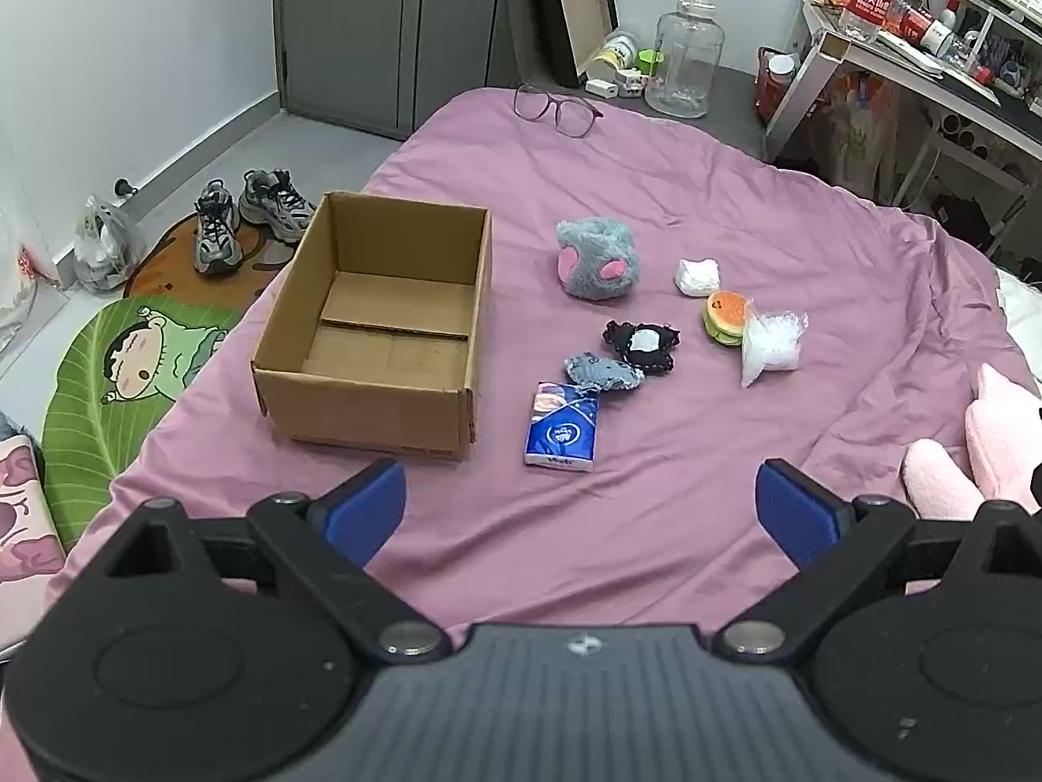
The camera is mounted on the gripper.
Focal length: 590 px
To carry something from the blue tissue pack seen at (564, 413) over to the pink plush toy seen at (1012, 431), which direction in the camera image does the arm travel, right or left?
right
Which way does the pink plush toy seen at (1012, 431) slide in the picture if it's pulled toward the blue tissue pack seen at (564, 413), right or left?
left
